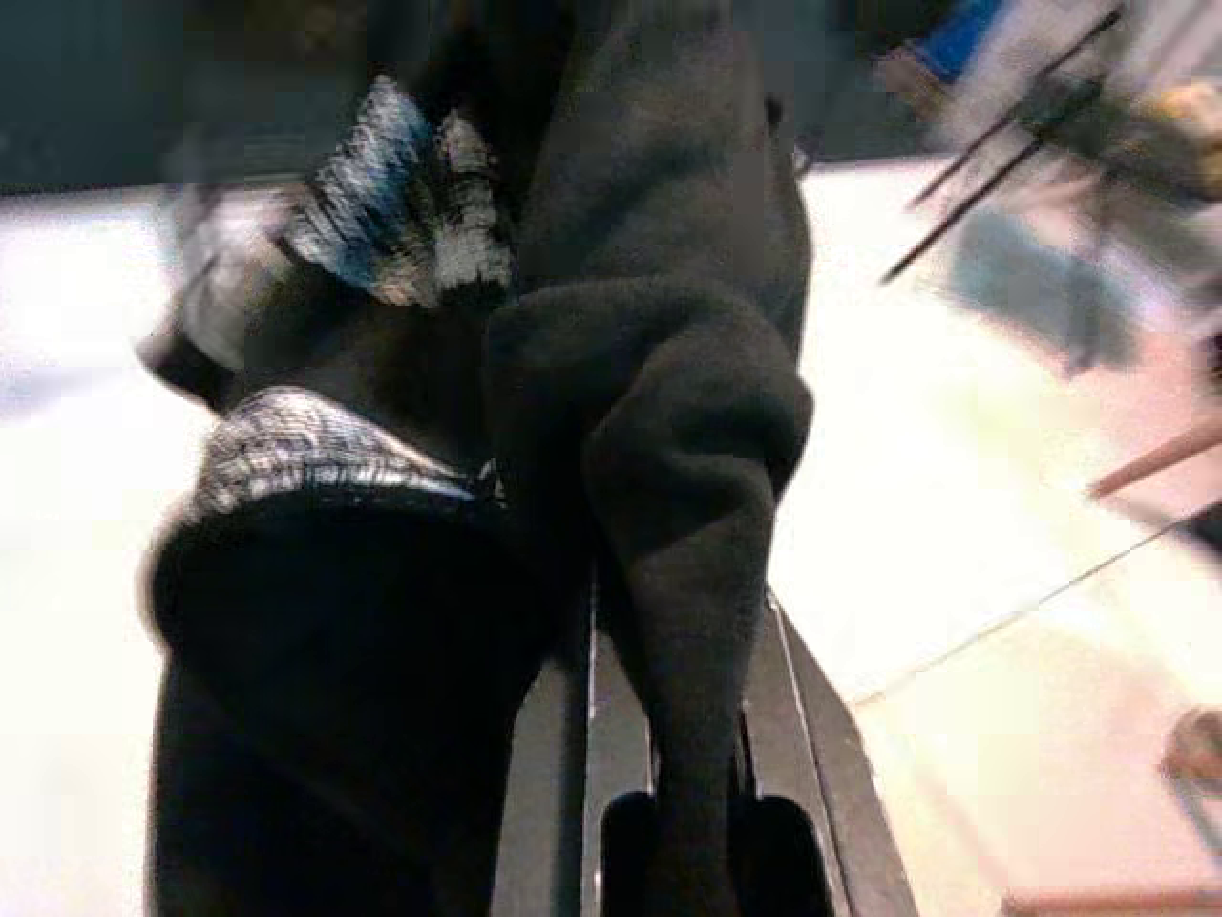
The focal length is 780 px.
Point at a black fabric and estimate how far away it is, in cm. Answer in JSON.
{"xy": [652, 405], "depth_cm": 7.7}
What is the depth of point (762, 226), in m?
0.100
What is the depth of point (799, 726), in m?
0.069
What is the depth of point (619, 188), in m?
0.096
